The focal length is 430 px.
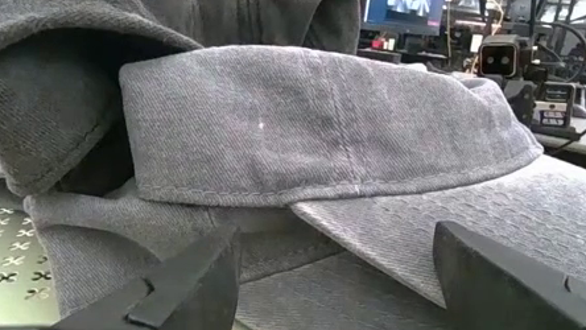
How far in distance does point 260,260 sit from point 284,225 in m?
0.01

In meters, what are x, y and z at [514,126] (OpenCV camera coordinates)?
(0.076, -0.013, 0.146)

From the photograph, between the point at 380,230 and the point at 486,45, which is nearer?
the point at 380,230

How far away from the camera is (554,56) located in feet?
1.85

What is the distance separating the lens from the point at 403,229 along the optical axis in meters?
0.12

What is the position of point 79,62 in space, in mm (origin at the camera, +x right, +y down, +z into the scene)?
(-58, -28, 116)

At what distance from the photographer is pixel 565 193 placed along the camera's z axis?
13.3 cm

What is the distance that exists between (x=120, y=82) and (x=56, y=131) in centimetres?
2.3

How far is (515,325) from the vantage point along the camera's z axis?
73mm

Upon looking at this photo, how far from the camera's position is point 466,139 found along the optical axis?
13.4cm

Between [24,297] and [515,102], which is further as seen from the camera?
[515,102]

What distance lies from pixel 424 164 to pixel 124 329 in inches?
3.81

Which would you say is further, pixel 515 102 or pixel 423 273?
pixel 515 102

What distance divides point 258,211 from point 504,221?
7.0cm

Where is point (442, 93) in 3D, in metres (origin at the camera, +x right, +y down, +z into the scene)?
(0.048, -0.023, 0.136)

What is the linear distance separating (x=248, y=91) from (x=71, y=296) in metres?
0.08

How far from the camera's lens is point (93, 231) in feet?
0.43

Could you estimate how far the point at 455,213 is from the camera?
0.400 ft

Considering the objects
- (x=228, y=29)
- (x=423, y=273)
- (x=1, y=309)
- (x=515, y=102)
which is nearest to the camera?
(x=423, y=273)

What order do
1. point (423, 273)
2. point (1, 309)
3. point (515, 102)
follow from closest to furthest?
point (423, 273) < point (1, 309) < point (515, 102)

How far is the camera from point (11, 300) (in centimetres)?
14.5

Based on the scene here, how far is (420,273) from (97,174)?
3.93 inches

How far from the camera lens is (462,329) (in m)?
0.09
